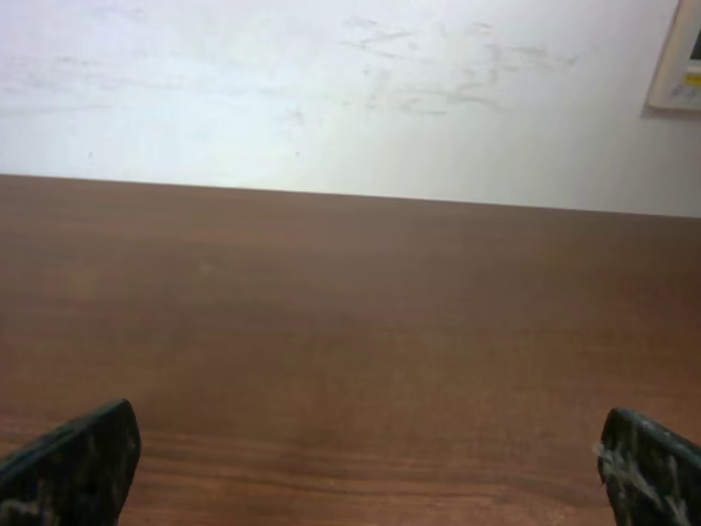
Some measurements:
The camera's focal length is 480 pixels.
Report the depth value at point (180, 361). Answer in millimeters.
Answer: 353 millimetres
How far back from the lens is point (343, 355) in millimeters?
Answer: 364 millimetres
Say how much deeper point (308, 89) sits than point (124, 291). Answer in millimeters.
Answer: 134 millimetres
How far does the camera sit from point (527, 227) in millimeters?
Answer: 570 millimetres
Give me the depth of point (527, 417). Answer in millimeters.
Answer: 317 millimetres
From where this photo was taken, how far away is point (589, 427) in millimeters?
Answer: 311 millimetres
